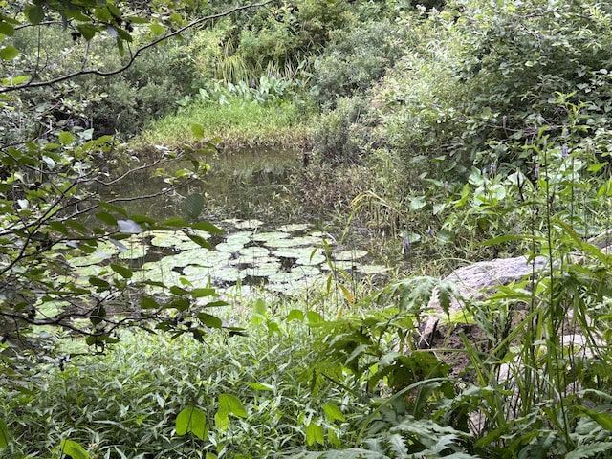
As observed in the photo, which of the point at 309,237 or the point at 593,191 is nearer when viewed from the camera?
the point at 593,191

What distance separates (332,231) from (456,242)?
1.23 m

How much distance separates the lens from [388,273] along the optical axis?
13.6 ft

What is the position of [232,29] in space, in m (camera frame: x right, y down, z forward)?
(-1.45, -3.98, 11.94)

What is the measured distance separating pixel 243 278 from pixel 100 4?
3.32 m

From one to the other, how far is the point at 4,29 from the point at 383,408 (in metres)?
0.93

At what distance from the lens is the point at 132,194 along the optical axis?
21.9ft

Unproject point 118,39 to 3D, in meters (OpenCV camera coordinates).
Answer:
(-0.34, -0.34, 1.09)

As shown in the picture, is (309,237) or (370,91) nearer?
(309,237)

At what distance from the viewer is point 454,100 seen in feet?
15.6

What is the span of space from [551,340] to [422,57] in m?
6.31

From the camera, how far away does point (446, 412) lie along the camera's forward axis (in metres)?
1.19

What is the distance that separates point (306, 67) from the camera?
10.8 m

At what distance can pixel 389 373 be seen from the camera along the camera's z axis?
1.42 m

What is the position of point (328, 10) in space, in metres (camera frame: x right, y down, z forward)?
(0.40, -3.93, 10.76)

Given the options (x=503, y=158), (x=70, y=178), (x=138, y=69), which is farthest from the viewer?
(x=138, y=69)

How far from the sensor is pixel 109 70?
28.4 feet

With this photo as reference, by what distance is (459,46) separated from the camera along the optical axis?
487cm

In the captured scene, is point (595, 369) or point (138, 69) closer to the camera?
point (595, 369)

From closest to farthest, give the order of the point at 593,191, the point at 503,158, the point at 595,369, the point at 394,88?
the point at 595,369, the point at 593,191, the point at 503,158, the point at 394,88

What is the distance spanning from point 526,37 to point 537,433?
4.00m

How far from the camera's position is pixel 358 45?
905cm

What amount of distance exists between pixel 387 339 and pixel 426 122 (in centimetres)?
276
